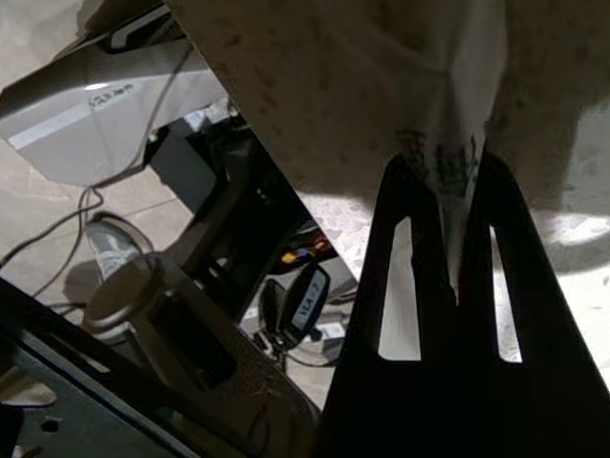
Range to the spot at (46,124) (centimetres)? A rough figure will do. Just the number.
93
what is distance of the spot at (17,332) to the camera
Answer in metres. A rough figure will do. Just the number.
0.24
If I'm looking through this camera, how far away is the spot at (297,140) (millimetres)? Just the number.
134
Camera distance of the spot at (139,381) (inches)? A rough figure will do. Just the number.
11
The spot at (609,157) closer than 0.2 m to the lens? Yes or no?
Yes
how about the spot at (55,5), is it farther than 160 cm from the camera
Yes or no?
No
